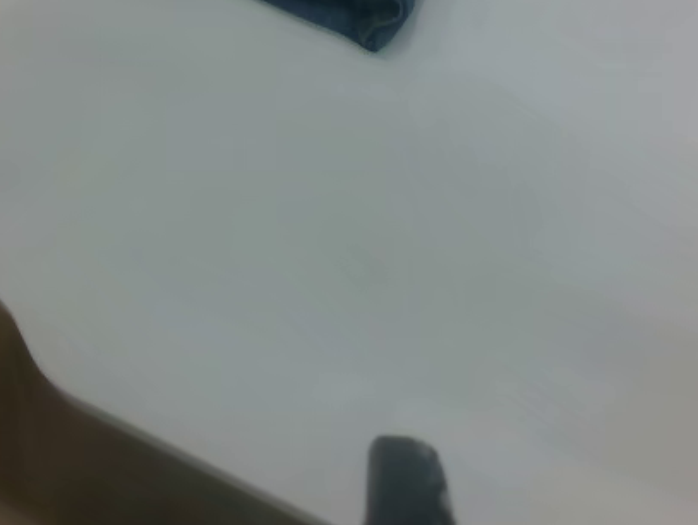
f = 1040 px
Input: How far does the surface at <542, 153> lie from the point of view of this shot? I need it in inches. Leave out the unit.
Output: 18.6
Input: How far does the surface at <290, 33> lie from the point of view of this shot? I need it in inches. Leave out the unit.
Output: 19.8
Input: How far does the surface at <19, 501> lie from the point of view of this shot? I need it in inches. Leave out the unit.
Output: 52.1
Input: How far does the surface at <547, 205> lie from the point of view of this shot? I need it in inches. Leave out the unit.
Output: 18.2
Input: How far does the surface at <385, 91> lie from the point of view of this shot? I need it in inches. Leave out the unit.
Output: 19.2
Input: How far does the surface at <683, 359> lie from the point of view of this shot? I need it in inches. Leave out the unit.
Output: 17.1
